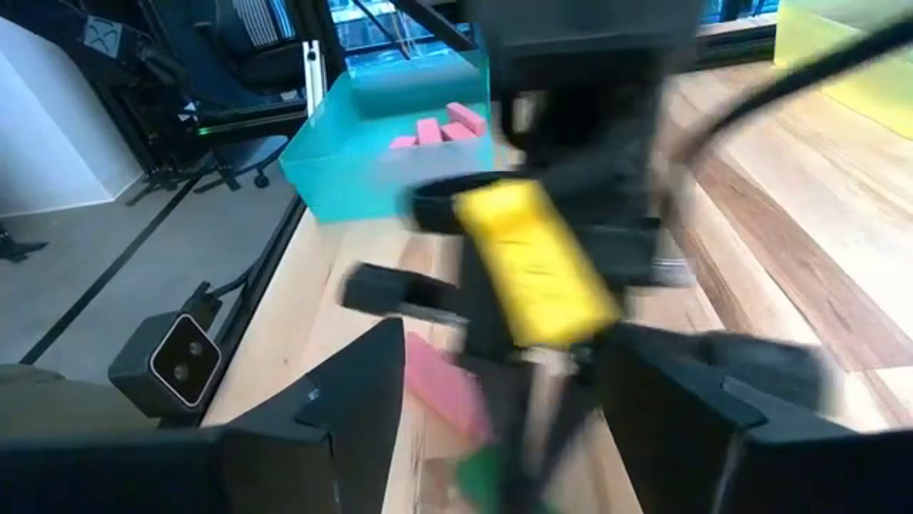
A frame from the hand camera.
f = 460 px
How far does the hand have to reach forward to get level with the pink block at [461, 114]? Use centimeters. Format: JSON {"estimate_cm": 44.7}
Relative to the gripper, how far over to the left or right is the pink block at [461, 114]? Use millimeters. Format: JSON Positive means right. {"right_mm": -17}
